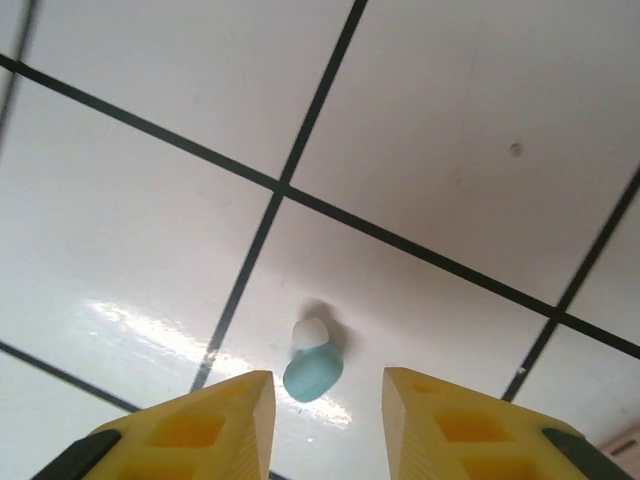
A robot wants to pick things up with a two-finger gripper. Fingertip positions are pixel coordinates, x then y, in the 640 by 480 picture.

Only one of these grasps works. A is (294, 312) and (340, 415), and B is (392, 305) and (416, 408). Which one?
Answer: A

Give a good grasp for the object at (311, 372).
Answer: [[295, 316], [334, 413]]

